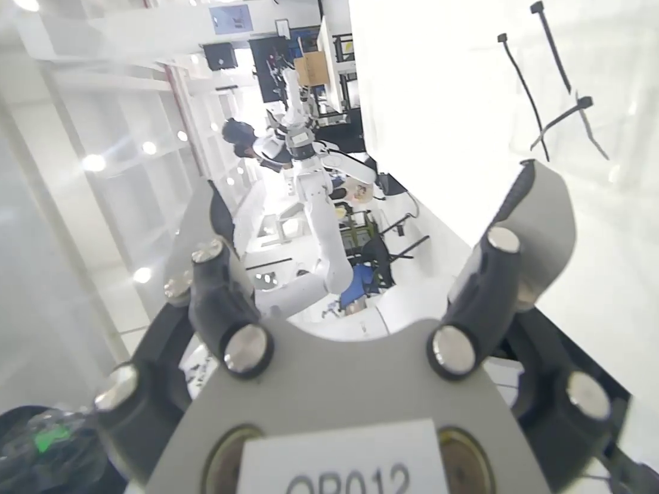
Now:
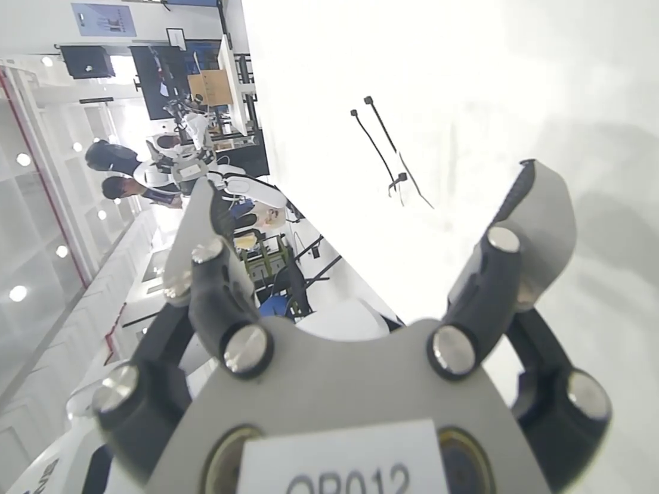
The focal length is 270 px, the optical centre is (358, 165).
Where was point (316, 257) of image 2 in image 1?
[401, 235]
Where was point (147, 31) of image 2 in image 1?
[260, 25]
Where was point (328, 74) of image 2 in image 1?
[447, 20]
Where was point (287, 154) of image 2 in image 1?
[387, 123]
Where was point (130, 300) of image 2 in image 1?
[249, 250]
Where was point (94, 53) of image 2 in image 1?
[224, 49]
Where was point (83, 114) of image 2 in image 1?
[217, 100]
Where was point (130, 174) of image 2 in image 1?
[251, 146]
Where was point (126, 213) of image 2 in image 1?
[246, 181]
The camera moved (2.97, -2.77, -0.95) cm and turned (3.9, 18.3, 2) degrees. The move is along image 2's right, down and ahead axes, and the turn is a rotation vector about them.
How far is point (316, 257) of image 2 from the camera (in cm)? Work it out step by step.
Same point in image 1: (401, 235)
Lens distortion: small
Corrected for the turn = (401, 235) rotated by (-3.9, -18.3, -2) degrees = (317, 255)
Disparity in y = 255 - 257 = -2 px, too small to triangulate
Estimated depth ~ 292.0 cm
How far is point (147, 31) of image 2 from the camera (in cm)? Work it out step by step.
Same point in image 1: (260, 25)
Lens distortion: small
Corrected for the turn = (260, 25) rotated by (-3.9, -18.3, -2) degrees = (146, 29)
Disparity in y = 29 - 31 = -2 px, too small to triangulate
Estimated depth ~ 407.8 cm
